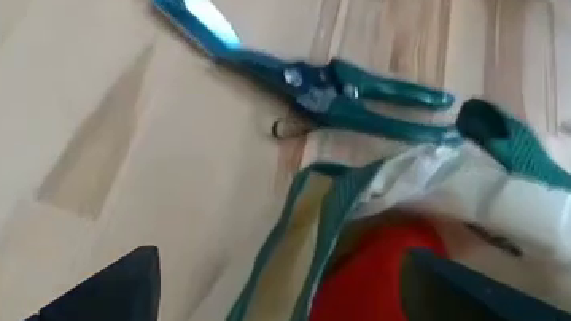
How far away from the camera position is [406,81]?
350 mm

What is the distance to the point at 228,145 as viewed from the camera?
0.29m

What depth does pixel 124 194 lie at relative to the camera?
25.5cm

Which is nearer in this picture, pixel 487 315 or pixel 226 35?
pixel 487 315

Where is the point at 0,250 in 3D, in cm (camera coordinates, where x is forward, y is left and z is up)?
(22.2, 12.9, -4.1)

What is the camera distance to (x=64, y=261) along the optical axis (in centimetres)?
23.1

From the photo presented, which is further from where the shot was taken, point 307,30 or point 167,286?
point 307,30

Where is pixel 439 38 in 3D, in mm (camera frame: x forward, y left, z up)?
(400, -114, 91)

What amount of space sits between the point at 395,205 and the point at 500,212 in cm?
3.4

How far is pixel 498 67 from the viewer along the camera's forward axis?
0.41 meters

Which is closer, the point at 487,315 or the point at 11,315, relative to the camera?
the point at 487,315

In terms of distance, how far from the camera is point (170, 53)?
0.30m

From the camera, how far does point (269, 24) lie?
13.35 inches

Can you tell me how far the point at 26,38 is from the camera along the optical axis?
0.27 m

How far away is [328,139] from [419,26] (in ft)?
0.45

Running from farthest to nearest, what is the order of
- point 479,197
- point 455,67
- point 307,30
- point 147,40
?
point 455,67 > point 307,30 > point 147,40 > point 479,197

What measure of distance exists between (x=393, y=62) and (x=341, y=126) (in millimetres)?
82

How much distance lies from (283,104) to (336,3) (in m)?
0.10

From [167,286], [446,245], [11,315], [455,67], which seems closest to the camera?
[446,245]

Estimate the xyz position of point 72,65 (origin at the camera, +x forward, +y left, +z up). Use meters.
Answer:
(0.273, 0.116, 0.052)

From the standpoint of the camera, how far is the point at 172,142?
0.28 m

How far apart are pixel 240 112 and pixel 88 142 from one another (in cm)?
8.9

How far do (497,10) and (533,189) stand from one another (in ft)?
1.05
